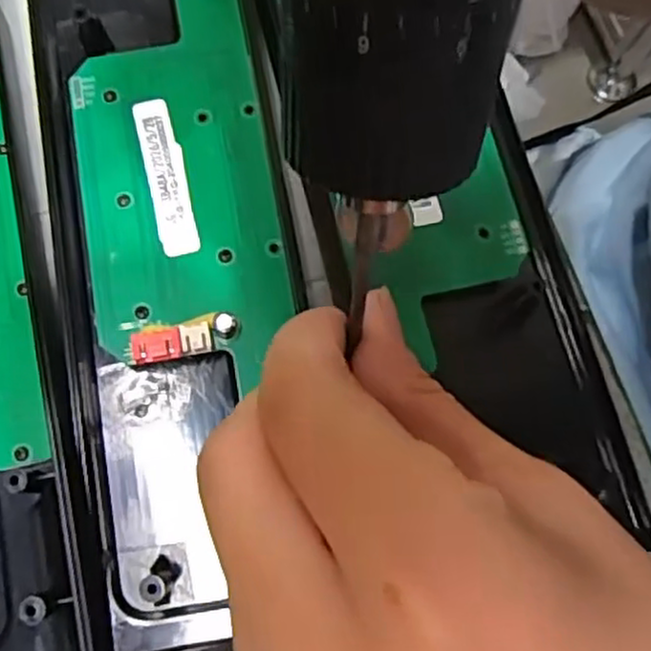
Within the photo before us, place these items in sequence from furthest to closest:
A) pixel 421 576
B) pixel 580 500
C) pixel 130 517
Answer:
pixel 130 517, pixel 580 500, pixel 421 576

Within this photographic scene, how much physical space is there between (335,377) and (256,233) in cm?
9.0

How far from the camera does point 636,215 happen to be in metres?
0.341

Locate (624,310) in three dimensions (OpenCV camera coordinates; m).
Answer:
(0.131, -0.007, 0.331)

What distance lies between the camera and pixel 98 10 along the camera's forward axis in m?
0.226

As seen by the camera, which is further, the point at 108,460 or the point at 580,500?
the point at 108,460

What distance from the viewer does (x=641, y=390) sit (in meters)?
0.317

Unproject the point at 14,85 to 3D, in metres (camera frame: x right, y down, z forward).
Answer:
(-0.098, -0.076, 0.219)

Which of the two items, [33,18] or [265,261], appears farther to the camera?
[33,18]

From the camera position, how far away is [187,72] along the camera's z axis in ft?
0.700

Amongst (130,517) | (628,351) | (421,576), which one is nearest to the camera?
(421,576)

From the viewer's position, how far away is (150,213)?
203 millimetres

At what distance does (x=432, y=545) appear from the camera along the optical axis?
0.095 m

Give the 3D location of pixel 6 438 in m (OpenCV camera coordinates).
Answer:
(-0.085, 0.030, 0.185)

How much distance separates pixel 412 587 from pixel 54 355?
140 mm

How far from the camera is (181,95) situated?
211 millimetres

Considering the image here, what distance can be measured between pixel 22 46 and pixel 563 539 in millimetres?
211

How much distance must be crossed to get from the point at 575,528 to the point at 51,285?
15.3cm

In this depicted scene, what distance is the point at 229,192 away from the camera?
0.674 ft

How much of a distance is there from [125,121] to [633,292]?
233 millimetres

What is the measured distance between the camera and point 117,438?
0.638ft
